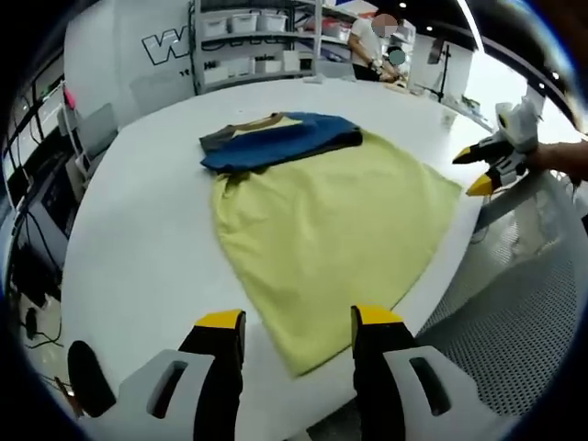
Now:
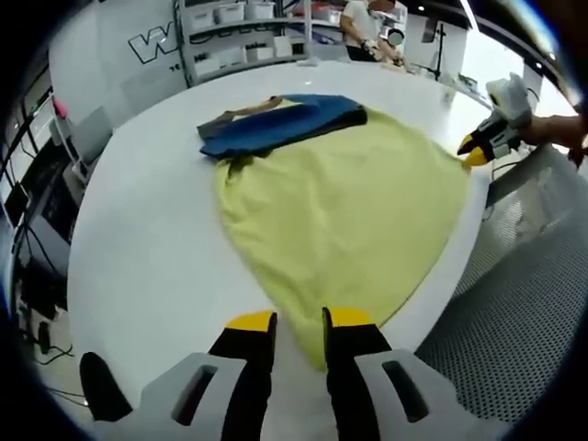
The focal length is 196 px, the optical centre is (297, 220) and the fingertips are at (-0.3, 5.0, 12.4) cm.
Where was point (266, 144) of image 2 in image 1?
[263, 162]
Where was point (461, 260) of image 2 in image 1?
[446, 278]
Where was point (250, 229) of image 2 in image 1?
[242, 241]
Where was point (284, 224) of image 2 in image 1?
[274, 239]
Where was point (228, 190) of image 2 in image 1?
[224, 203]
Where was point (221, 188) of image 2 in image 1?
[218, 201]
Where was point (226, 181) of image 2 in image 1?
[223, 194]
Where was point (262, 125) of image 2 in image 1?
[261, 142]
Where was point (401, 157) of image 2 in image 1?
[392, 180]
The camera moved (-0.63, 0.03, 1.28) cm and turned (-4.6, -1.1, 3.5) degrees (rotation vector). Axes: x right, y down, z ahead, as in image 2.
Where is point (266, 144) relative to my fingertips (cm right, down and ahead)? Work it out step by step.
In image 1: (263, 162)
Lens distortion: small
Corrected for the turn = (263, 162) rotated by (4.6, 1.1, -3.5) degrees = (262, 147)
Shift in x = 262 - 266 = -4 px, too small to triangulate
Estimated depth ≈ 24.6 cm
Right of the camera ≈ -4.1 cm
Down from the camera ≈ -10.1 cm
From the fingertips = (right, down, depth) - fingertips = (-4.1, -10.1, 24.6) - (-0.3, 5.0, 12.4) = (-3.8, -15.1, 12.2) cm
Would the fingertips close on that exact spot? no
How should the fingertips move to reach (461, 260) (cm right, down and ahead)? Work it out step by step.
In image 1: (446, 278)
Lens distortion: too large to triangulate
Estimated depth ≈ 14.3 cm
Right of the camera ≈ 16.7 cm
Down from the camera ≈ 4.1 cm
From the fingertips = (right, down, depth) - fingertips = (16.7, 4.1, 14.3) - (-0.3, 5.0, 12.4) = (17.0, -0.9, 1.9) cm
Would the fingertips close on that exact spot? no
